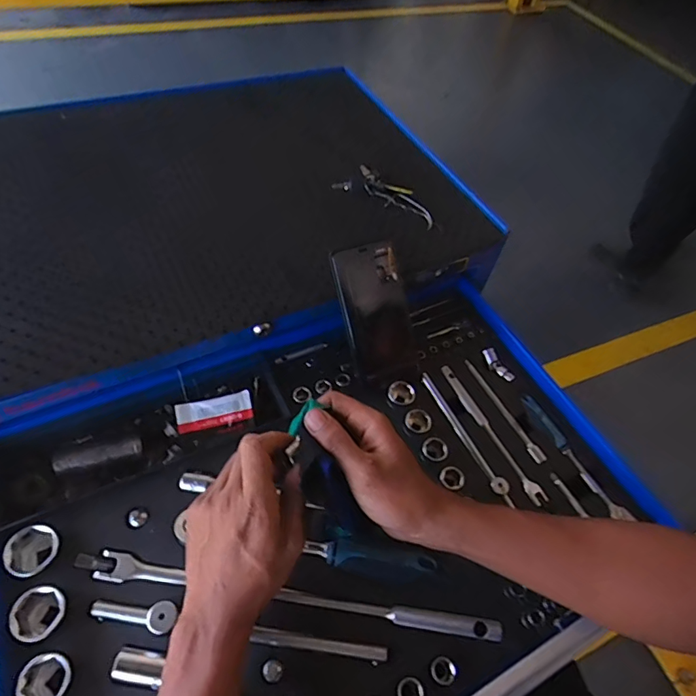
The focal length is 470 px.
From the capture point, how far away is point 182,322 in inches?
19.33

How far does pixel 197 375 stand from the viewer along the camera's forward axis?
1.730 ft

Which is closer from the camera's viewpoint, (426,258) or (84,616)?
(84,616)

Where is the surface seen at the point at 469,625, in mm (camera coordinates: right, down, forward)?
(108, 246, 420)

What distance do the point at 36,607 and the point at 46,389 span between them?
0.185 meters

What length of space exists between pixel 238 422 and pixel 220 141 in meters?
0.396

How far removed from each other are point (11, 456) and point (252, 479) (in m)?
0.278

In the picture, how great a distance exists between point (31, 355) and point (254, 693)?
0.348 m

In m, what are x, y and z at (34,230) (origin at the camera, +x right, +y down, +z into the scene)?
(-0.360, -0.135, 0.547)

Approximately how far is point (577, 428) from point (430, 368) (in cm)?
18.3

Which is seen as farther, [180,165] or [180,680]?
[180,165]

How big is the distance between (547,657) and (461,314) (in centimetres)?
38.8

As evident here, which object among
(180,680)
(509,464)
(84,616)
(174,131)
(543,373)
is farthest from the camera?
(174,131)

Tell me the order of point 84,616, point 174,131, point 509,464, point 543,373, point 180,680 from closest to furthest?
point 180,680
point 84,616
point 509,464
point 543,373
point 174,131

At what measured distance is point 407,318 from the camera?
558 mm

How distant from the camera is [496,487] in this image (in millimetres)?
500

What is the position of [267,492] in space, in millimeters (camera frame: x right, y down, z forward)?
(-60, 107, 353)

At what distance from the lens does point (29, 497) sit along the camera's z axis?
1.470 ft

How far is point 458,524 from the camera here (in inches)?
15.18

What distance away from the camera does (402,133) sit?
735mm

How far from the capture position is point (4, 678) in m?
0.353

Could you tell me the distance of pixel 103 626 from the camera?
0.393m

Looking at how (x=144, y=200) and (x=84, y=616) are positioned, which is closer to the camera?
(x=84, y=616)
